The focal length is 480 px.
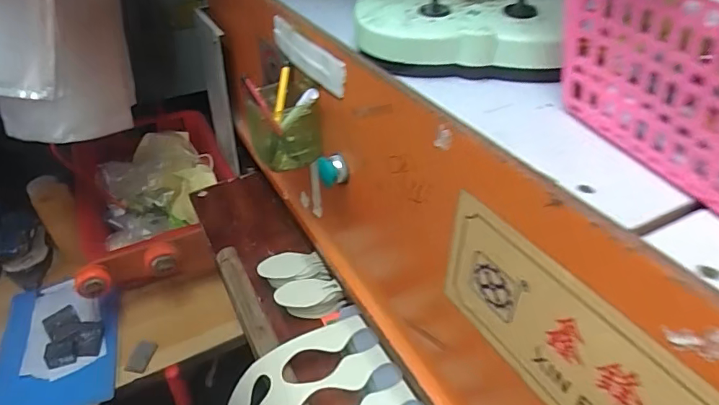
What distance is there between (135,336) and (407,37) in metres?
0.833

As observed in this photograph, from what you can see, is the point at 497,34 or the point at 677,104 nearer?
the point at 677,104

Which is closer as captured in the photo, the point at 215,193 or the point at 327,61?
the point at 327,61

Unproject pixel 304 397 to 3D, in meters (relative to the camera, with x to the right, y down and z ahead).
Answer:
(-0.070, 0.234, 0.596)

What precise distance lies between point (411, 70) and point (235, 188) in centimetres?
62.8

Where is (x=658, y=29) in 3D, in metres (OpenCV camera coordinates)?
(0.164, -0.098, 0.292)

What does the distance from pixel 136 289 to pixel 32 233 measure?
28.6 cm

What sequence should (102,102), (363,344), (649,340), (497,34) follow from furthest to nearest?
(102,102), (363,344), (497,34), (649,340)

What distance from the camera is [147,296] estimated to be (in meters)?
1.024

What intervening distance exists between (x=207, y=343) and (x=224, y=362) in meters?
0.434

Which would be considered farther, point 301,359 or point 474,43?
point 301,359

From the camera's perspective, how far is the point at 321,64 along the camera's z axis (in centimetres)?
52.7

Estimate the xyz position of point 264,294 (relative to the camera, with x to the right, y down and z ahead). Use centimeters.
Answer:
(-15.7, 14.6, 77.3)

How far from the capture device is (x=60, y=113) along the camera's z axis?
0.668m

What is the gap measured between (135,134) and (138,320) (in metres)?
0.555

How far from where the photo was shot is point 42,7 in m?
0.608

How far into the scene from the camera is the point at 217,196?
0.975m

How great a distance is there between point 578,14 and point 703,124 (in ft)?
0.367

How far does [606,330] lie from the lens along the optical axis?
1.027 ft

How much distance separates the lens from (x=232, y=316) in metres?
0.995

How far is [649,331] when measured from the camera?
0.936ft

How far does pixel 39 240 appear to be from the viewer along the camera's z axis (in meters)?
1.074

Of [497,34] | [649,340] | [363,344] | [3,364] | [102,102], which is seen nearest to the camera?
[649,340]
